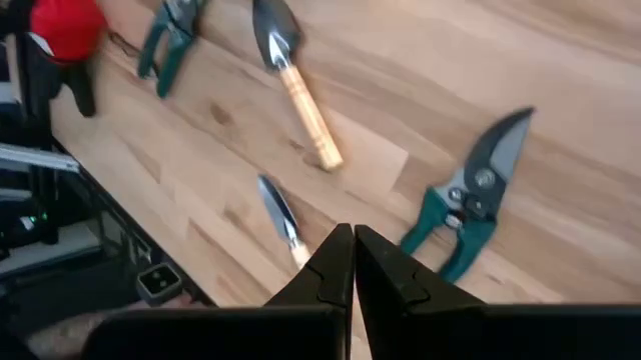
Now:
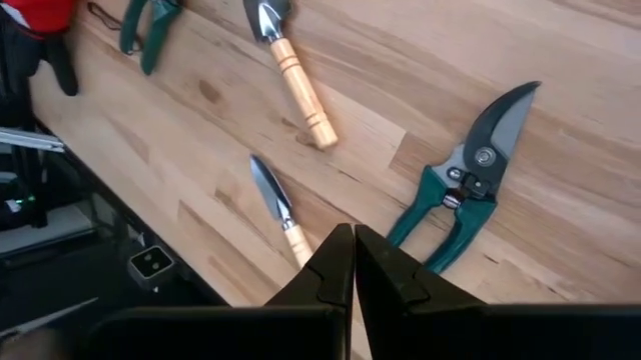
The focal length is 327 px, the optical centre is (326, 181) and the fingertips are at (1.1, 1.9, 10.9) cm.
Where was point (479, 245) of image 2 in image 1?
[482, 265]
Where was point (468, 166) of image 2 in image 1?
[468, 187]
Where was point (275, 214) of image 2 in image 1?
[282, 233]
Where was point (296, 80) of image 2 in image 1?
[304, 105]
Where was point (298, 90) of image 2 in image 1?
[306, 114]
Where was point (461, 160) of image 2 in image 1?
[462, 182]
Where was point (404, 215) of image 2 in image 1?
[408, 234]
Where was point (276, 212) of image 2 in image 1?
[283, 231]
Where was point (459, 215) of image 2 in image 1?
[461, 235]
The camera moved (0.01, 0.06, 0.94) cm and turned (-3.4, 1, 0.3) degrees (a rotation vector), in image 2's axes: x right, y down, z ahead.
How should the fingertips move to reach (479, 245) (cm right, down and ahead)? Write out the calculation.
Same point in image 1: (482, 265)
Lens distortion: small
With the camera's turn undone = (482, 265) rotated by (3.4, -1, -0.3) degrees = (473, 243)
Disparity in x = 473 - 479 = -6 px, too small to triangulate
Depth ~ 23.4 cm
Right of the camera = (x - centre x) * depth / focal length = (479 - 326) * 23.4 / 327 = 10.9 cm
Down from the camera = (y - centre y) * depth / focal length = (245 - 181) * 23.4 / 327 = 4.6 cm
Offset = (right, down, depth) - fingertips = (10.9, 4.6, 23.4) - (1.1, 1.9, 10.9) = (9.8, 2.7, 12.5) cm
If I closed now, would that point be between the fingertips? no
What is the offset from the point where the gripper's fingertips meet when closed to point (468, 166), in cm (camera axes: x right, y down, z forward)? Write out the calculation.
Same point in image 1: (468, 187)
Lens distortion: small
With the camera's turn undone = (468, 187) rotated by (3.4, -1, -0.3) degrees = (461, 167)
Disparity in x = 461 - 468 = -7 px, too small to triangulate
Depth ~ 21.2 cm
Right of the camera = (x - centre x) * depth / focal length = (468 - 326) * 21.2 / 327 = 9.2 cm
Down from the camera = (y - centre y) * depth / focal length = (166 - 181) * 21.2 / 327 = -1.0 cm
Offset = (right, down, depth) - fingertips = (9.2, -1.0, 21.2) - (1.1, 1.9, 10.9) = (8.1, -2.9, 10.3) cm
If I closed now, would that point be between the fingertips? no
